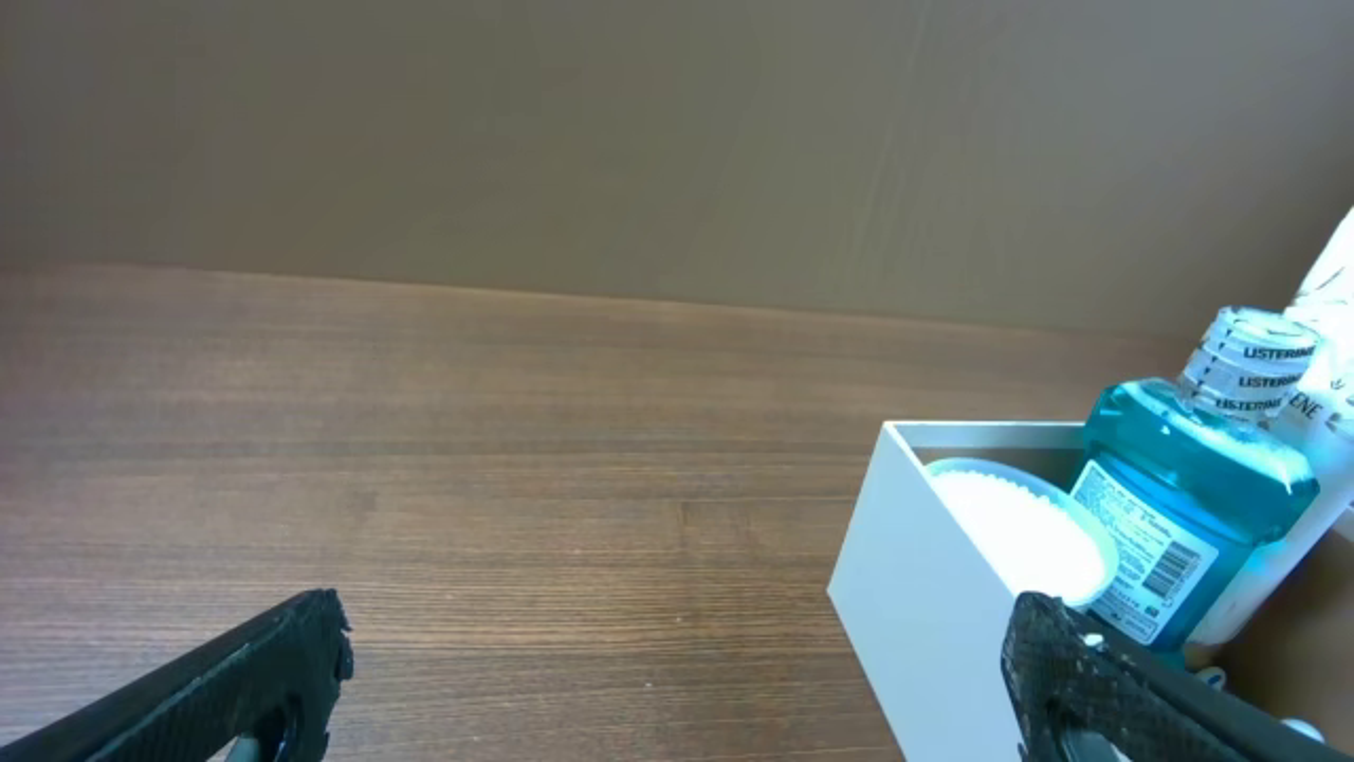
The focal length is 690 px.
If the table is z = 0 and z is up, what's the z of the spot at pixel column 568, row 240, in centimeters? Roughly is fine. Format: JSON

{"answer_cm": 5}

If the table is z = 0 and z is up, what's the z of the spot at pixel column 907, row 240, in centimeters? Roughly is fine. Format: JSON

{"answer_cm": 8}

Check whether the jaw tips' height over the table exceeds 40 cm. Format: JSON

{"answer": false}

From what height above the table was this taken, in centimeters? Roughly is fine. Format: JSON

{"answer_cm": 25}

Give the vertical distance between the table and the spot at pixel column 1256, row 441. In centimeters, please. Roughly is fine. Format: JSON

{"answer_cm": 14}

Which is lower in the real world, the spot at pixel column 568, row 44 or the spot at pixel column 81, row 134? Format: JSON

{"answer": "spot at pixel column 81, row 134"}

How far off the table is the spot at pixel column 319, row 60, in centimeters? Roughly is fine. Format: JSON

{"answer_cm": 17}

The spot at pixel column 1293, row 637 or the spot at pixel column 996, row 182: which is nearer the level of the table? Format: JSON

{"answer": "spot at pixel column 1293, row 637"}

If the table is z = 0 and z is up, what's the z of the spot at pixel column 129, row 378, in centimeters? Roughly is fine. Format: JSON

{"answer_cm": 0}

